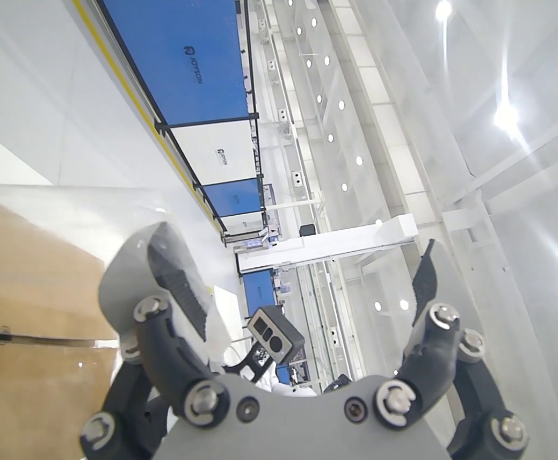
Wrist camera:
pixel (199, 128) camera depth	3.06m
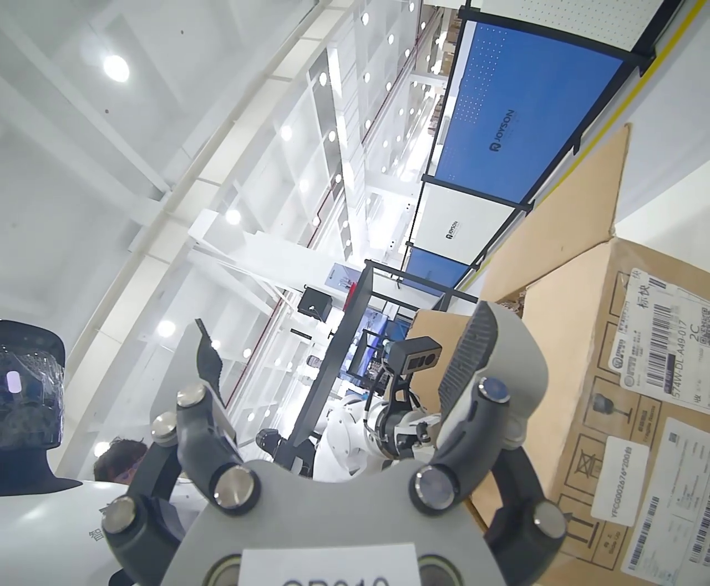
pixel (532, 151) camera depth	2.14m
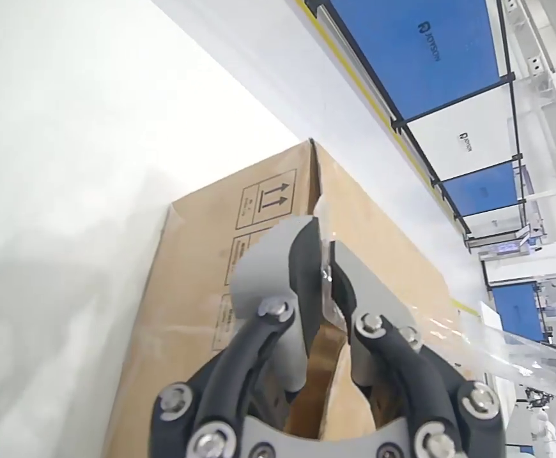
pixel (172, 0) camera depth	1.20m
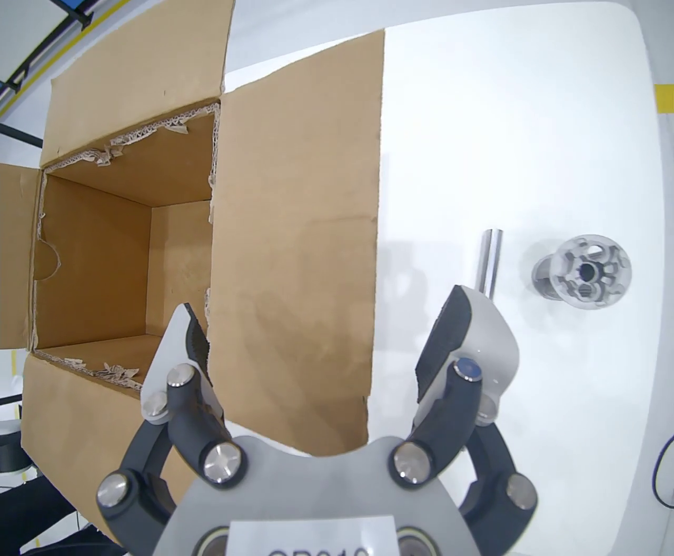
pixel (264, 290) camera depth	0.16m
